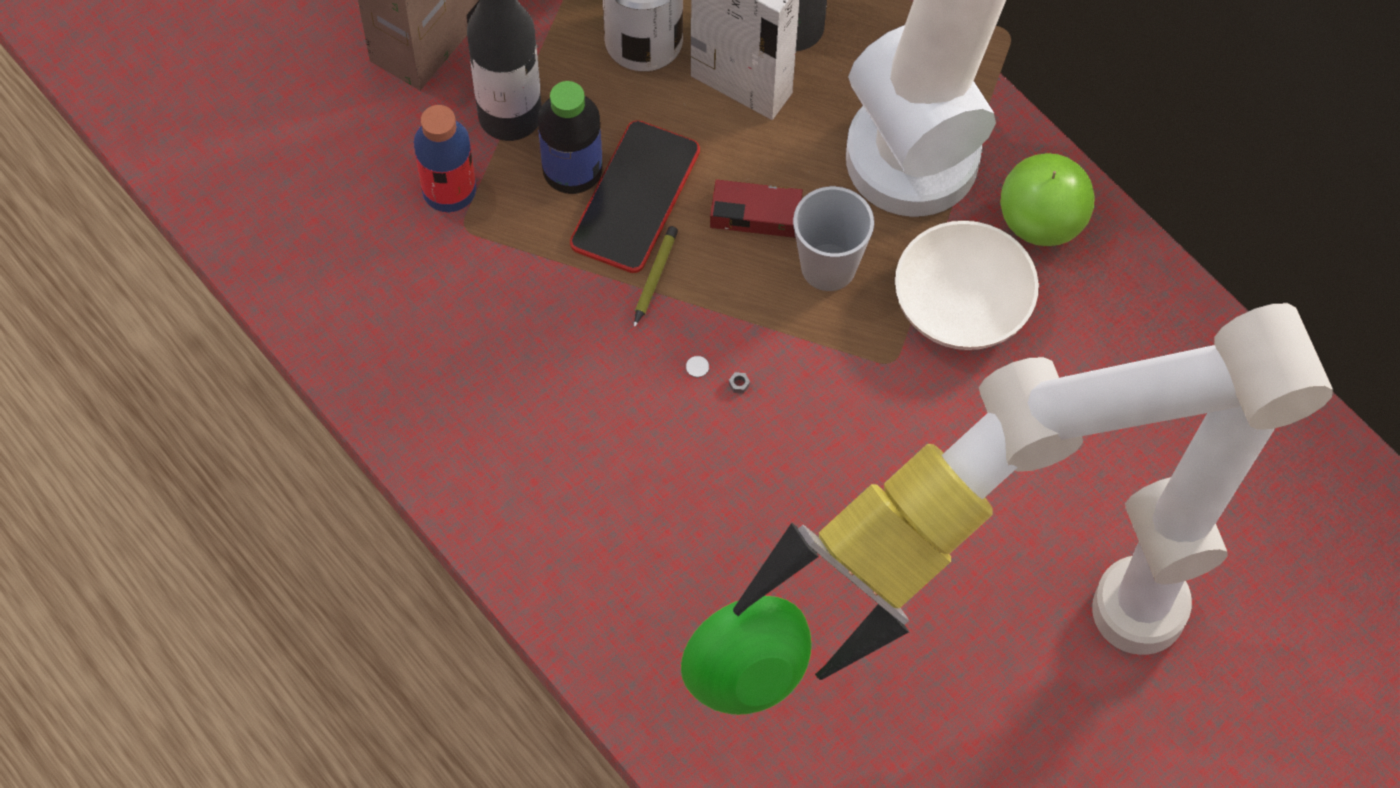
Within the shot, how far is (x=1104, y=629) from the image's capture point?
2.118 m

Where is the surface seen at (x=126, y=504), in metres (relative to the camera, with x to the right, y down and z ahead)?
(-0.727, 0.140, 3.198)

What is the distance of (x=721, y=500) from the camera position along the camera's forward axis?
2.185 metres

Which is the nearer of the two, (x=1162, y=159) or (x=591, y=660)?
(x=591, y=660)

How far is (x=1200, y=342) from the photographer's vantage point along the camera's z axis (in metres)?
2.256

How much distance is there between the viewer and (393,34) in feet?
7.551

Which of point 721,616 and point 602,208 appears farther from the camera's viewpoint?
point 602,208

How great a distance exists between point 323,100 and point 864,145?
508 mm

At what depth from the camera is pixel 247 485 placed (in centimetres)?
321.1

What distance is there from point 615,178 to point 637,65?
121 millimetres

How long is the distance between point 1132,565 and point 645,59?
678 millimetres

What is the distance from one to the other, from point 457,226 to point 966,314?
46.9 centimetres

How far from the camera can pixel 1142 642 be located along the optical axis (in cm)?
209.8

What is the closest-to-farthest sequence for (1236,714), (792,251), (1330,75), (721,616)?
(721,616)
(1236,714)
(792,251)
(1330,75)

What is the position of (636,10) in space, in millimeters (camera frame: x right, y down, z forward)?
(-57, -347, 2282)

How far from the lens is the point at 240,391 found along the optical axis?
3.269 meters

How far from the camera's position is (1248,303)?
9.558ft

